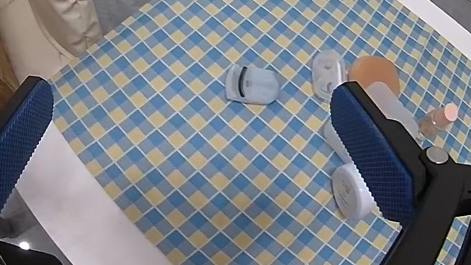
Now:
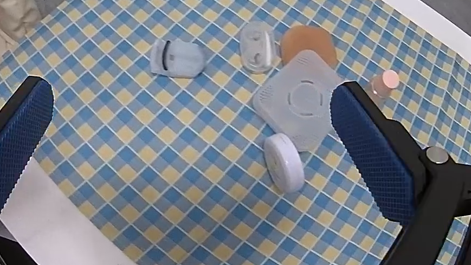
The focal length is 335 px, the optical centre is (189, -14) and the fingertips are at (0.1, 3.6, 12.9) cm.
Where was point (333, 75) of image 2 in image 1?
[398, 106]
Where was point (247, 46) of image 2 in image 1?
[320, 74]
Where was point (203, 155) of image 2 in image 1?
[274, 182]
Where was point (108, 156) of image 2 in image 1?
[179, 182]
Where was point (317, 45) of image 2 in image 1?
[384, 77]
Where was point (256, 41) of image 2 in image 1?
[328, 70]
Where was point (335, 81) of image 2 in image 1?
[399, 111]
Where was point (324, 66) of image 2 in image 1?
[392, 99]
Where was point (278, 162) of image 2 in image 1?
[350, 192]
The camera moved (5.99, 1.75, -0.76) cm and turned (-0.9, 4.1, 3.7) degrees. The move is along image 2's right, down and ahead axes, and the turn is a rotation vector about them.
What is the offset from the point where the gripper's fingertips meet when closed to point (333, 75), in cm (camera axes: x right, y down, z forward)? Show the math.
Same point in image 1: (398, 106)
Lens distortion: too large to triangulate
Depth ≈ 29.8 cm
Right of the camera ≈ 14.0 cm
Down from the camera ≈ 8.7 cm
From the fingertips = (right, down, depth) - fingertips = (14.0, 8.7, 29.8) - (0.1, 3.6, 12.9) = (13.9, 5.1, 16.9) cm
Between the fingers? no
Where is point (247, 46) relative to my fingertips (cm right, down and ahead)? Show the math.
Same point in image 1: (320, 74)
Lens distortion: too large to triangulate
Depth ≈ 35.2 cm
Right of the camera ≈ 6.3 cm
Down from the camera ≈ 6.4 cm
From the fingertips = (right, down, depth) - fingertips = (6.3, 6.4, 35.2) - (0.1, 3.6, 12.9) = (6.2, 2.8, 22.3) cm
Between the fingers? no
